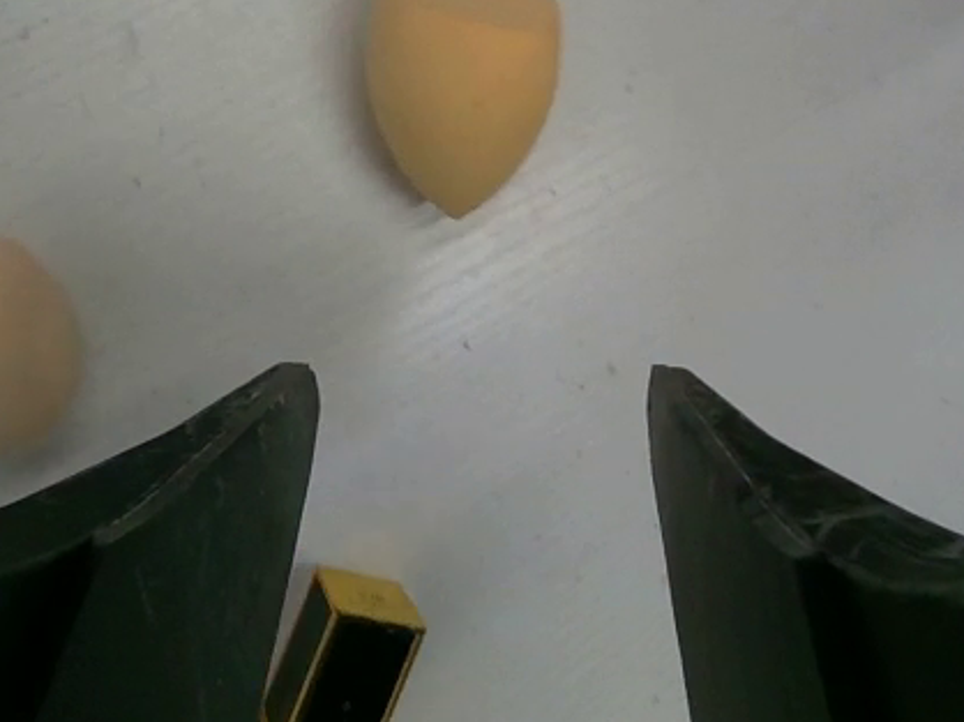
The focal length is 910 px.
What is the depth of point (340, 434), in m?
0.21
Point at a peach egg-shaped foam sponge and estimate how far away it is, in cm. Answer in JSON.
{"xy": [464, 31], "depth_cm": 17.1}
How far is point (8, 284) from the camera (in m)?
0.16
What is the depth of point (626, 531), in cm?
24.7
